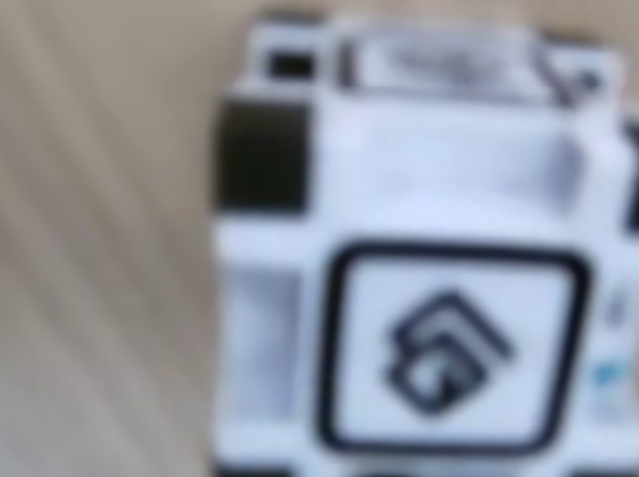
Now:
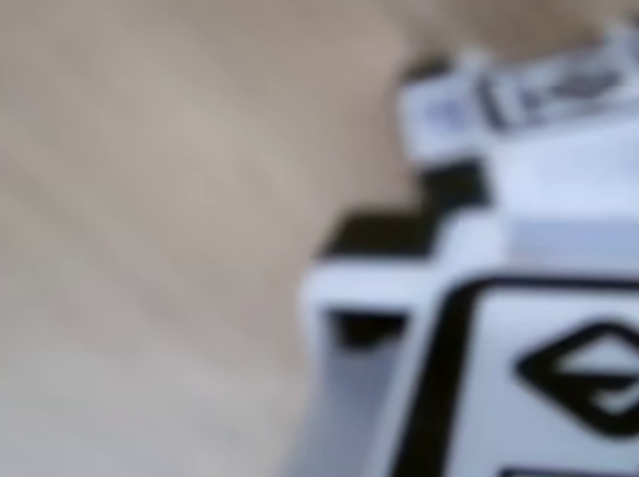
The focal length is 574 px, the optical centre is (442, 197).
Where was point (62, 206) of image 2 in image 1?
out of view
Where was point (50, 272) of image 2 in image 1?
out of view
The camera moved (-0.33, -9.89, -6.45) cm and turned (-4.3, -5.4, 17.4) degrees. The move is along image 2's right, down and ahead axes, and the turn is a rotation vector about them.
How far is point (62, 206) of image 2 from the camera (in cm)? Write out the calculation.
Same point in image 1: out of view, so can't triangulate
Depth: about 12.8 cm
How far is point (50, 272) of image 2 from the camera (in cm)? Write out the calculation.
Same point in image 1: out of view, so can't triangulate
Depth: about 13.4 cm
